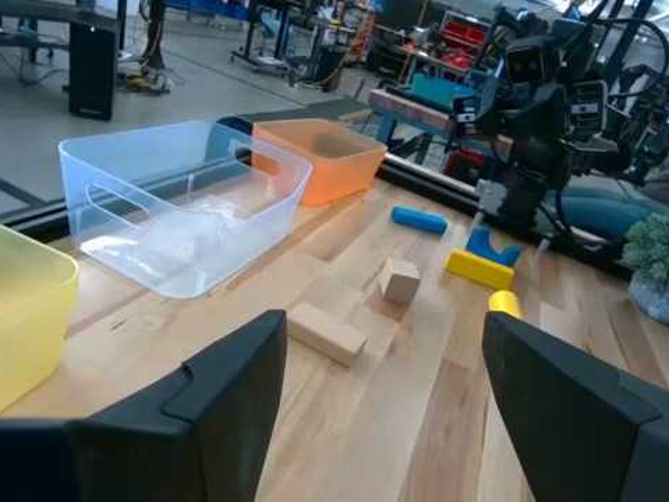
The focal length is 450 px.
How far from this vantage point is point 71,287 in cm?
23.8

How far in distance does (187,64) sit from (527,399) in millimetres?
5176

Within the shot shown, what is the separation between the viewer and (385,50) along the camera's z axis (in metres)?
3.979

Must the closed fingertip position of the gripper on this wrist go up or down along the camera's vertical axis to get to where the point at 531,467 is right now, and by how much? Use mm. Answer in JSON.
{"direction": "down", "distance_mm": 22}

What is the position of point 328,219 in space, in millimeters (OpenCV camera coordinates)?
(-7, -38, 553)

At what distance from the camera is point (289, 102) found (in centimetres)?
429.1

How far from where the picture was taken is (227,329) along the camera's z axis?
1.092 ft

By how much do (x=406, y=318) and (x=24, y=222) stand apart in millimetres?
321

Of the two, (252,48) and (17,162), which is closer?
(17,162)

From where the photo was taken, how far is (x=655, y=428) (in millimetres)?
56

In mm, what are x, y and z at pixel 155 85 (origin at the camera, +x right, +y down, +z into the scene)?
(-1390, -1284, 3563)

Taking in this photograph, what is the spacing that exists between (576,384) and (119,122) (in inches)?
124.48

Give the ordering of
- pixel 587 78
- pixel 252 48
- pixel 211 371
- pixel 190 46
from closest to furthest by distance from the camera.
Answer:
pixel 211 371
pixel 587 78
pixel 252 48
pixel 190 46

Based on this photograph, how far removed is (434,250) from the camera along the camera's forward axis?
564 millimetres

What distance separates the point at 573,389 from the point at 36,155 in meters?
2.801

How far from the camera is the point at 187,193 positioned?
503mm

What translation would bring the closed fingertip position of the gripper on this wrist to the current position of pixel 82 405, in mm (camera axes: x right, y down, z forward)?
(-151, 64, 140)

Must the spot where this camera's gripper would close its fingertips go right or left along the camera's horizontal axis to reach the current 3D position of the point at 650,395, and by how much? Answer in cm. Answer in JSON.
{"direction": "right", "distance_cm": 3.3}

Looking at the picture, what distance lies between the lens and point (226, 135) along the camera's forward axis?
51.1 centimetres

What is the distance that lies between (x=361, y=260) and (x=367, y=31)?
4.036m

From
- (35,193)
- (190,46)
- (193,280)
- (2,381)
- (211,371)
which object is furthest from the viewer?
(190,46)

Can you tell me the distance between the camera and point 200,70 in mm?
4547

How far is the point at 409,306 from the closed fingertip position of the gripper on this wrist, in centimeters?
33.0

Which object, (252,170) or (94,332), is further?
(252,170)

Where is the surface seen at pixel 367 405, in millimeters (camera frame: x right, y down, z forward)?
(23, 105, 306)

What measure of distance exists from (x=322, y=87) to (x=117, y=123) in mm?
2145

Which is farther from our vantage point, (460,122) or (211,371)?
(460,122)
